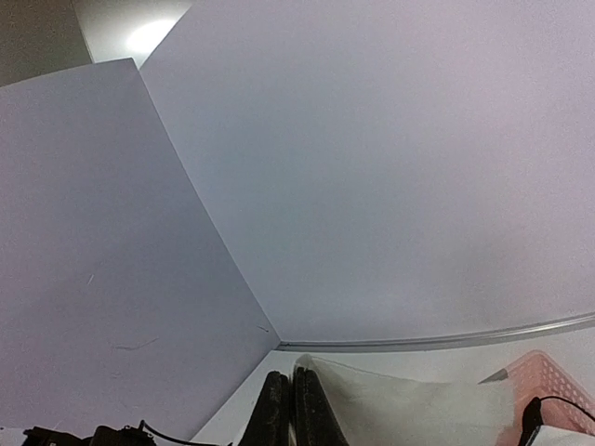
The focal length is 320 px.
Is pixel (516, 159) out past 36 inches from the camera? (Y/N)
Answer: N
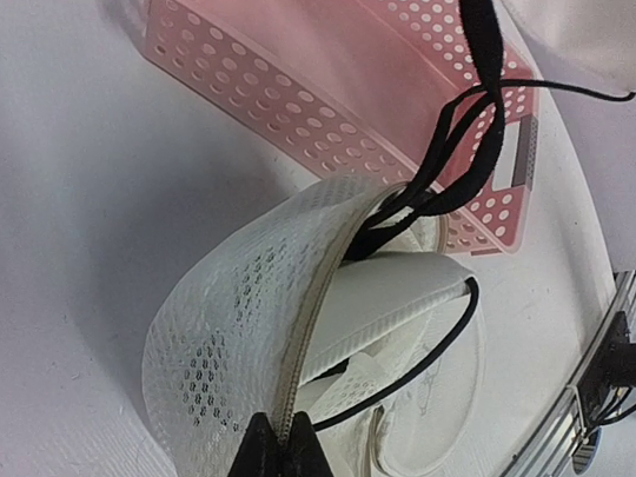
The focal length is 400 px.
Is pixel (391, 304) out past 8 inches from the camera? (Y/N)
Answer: N
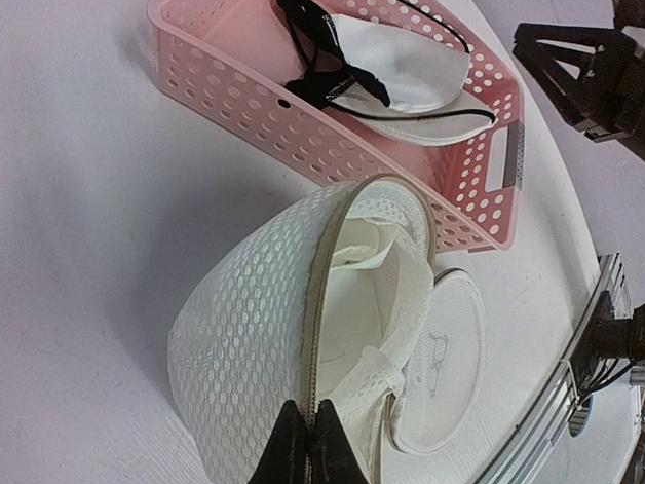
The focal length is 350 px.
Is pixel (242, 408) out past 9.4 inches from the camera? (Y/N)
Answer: N
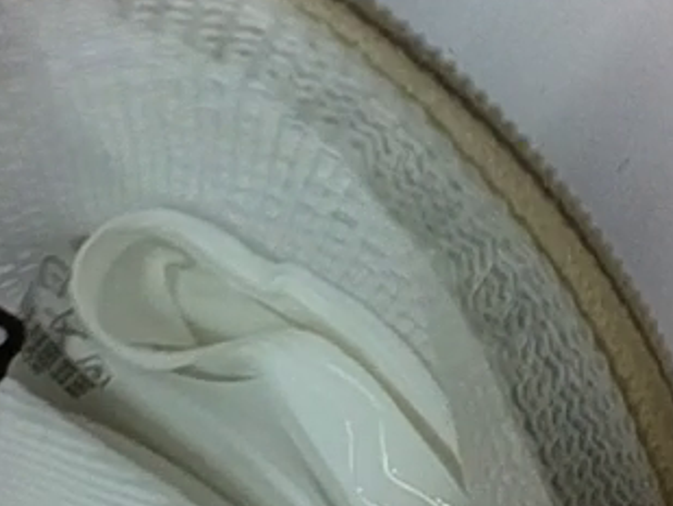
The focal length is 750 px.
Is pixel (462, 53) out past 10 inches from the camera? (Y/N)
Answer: N
